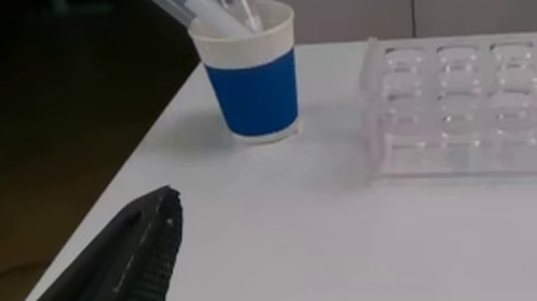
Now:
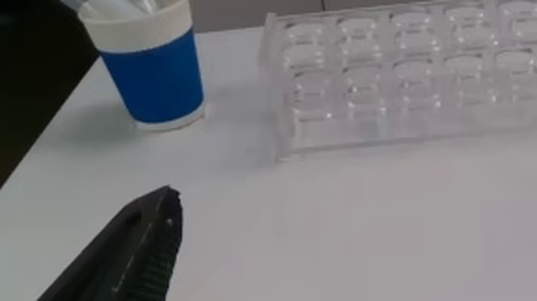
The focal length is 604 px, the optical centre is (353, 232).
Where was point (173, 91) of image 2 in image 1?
[270, 107]
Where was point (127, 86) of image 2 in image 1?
[227, 99]
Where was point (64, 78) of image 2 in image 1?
[162, 68]
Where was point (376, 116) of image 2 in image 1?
[468, 147]
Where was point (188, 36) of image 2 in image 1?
[289, 54]
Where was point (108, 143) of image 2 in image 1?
[205, 152]
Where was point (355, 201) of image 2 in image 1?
[442, 233]
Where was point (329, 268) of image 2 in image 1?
[412, 300]
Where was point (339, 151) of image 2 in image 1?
[428, 179]
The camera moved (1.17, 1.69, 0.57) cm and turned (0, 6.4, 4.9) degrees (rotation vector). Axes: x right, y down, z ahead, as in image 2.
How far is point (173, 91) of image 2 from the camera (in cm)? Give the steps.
Match in image 1: (270, 107)
Lens distortion: small
With the camera's turn undone = (270, 107) rotated by (0, -6.4, -4.9) degrees = (189, 115)
Parallax in y = 115 − 91 = 24 px
Pixels from centre = 115 − 232 = -117 px
Depth = (focal length × move down − pixels from centre × move ahead) ÷ parallax = (604 × 1.69 − (-117) × 0.57) ÷ 24 = (1020.76 − (-66.69)) ÷ 24 = 1087.45 ÷ 24 = 45.3 cm
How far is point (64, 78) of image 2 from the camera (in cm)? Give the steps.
Match in image 1: (162, 68)
Lens distortion: small
With the camera's turn undone = (162, 68) rotated by (0, -6.4, -4.9) degrees = (71, 81)
Parallax in x = 71 − 64 = 7 px, too small to triangulate
Estimated depth ≈ 244.0 cm
